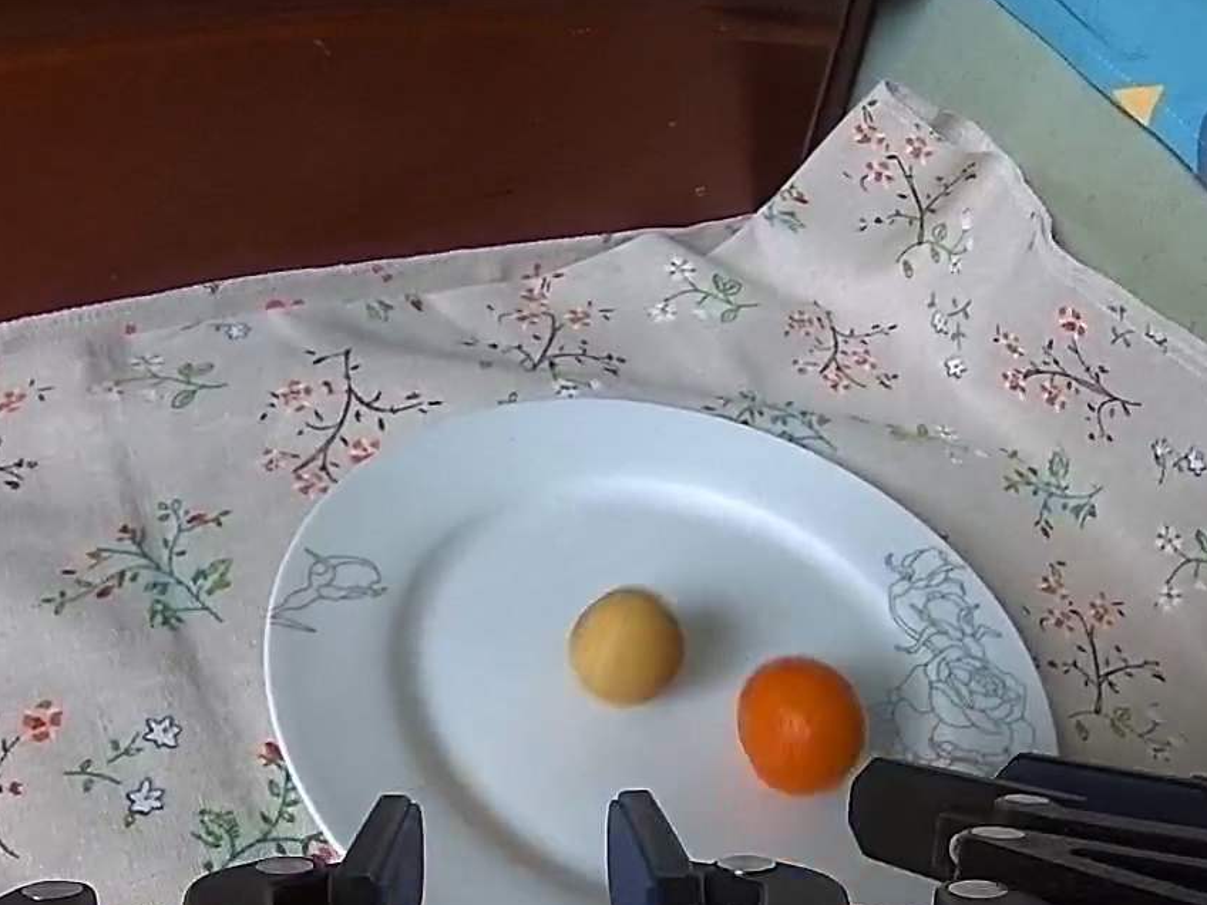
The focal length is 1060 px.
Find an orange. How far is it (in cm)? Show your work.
Location: (799, 709)
Endpoints: (801, 656), (801, 793)
Apparent size = 793 − 656 = 137 px
Physical size ≈ 3.3 cm
Distance = focal length × physical size / apparent size = 1060 × 3.3 / 137 = 25.5 cm
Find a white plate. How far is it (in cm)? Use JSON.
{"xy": [434, 586], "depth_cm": 27.4}
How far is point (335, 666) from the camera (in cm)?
24.2
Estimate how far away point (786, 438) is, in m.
0.343
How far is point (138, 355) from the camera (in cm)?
32.1
